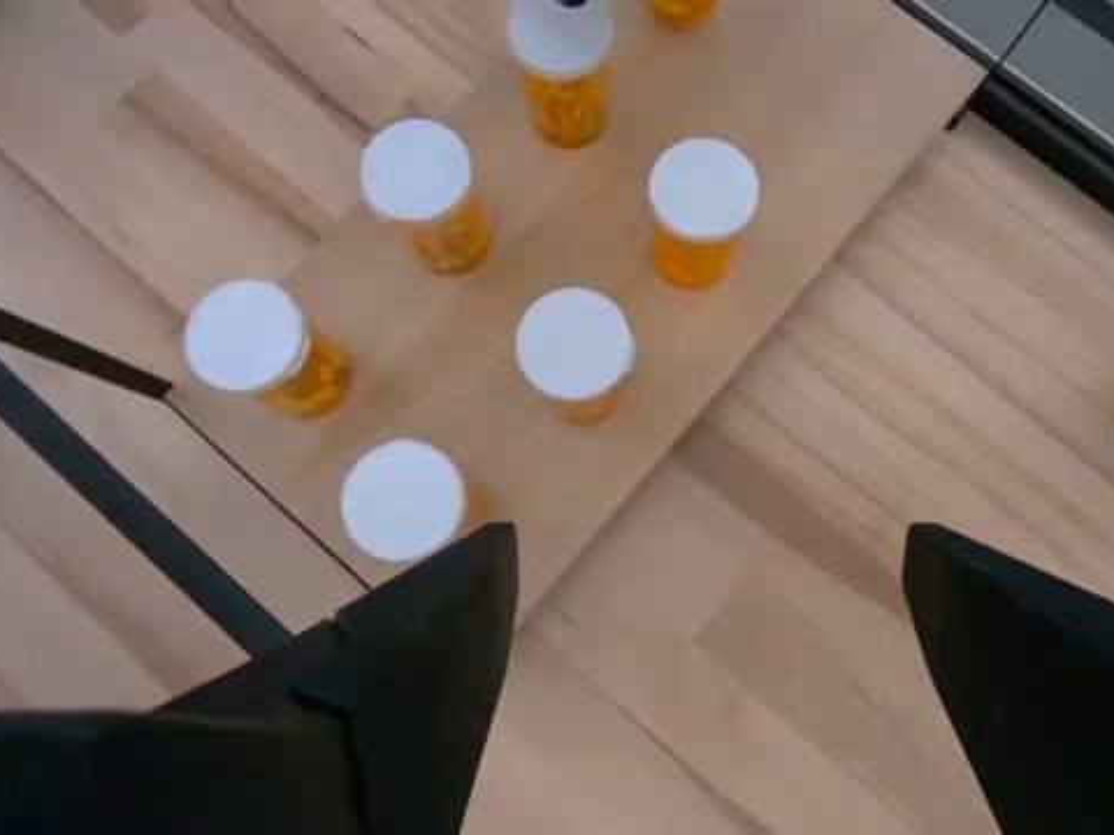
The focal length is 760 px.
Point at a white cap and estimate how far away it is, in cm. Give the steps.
Pixel: (704, 177)
Edges: (664, 151), (742, 229)
Span in pixels = sqrt((742 - 664)^2 + (229 - 151)^2) = 110 px
True span: about 4.6 cm
Depth = focal length * true span / span in pixels = 760 * 4.6 / 110 = 31.8 cm
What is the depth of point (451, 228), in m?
0.323
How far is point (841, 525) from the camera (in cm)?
39.5
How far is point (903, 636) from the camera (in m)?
0.385
